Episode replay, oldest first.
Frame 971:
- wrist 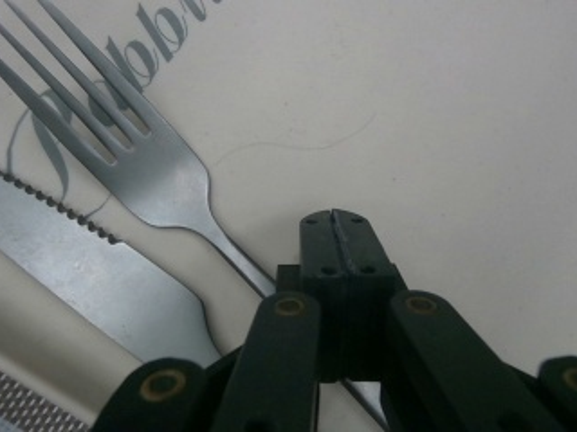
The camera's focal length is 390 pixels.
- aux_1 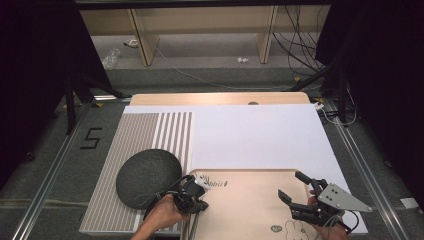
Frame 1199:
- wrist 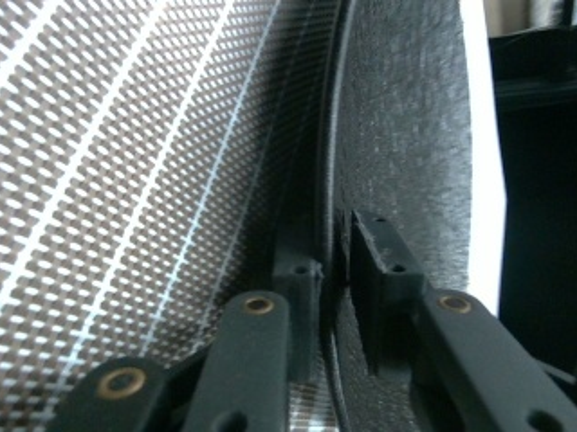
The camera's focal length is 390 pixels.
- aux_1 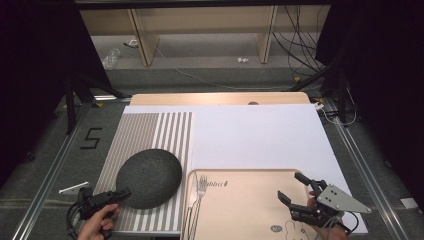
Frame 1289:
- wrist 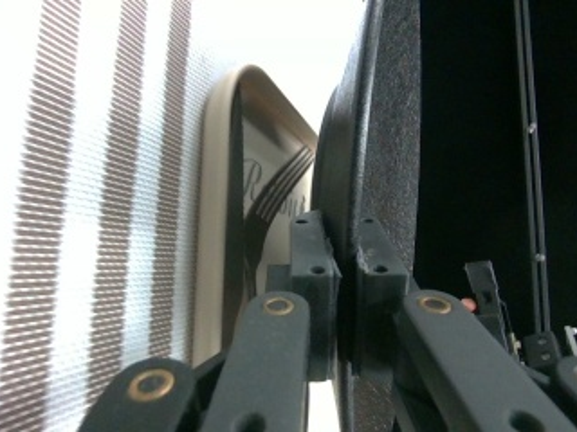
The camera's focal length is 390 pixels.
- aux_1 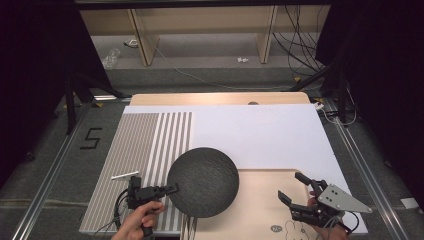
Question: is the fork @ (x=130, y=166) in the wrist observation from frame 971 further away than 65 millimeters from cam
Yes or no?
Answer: Yes.

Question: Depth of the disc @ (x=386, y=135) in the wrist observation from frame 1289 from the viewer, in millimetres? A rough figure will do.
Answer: I'd estimate 185 millimeters.

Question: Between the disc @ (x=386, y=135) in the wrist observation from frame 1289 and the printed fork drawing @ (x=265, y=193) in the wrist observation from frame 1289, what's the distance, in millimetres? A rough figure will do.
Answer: They're about 68 millimeters apart.

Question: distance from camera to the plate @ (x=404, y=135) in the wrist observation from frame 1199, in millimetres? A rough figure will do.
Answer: It's roughly 172 millimeters from the lens.

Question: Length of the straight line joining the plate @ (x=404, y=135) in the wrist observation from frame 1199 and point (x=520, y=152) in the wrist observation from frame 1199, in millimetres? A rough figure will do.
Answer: Around 1463 millimeters.

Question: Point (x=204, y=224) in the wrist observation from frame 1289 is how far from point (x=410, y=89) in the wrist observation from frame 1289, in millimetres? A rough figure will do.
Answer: Roughly 129 millimeters in a straight line.

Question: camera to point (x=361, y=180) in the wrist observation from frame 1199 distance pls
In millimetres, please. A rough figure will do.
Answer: It's roughly 125 millimeters from the lens.

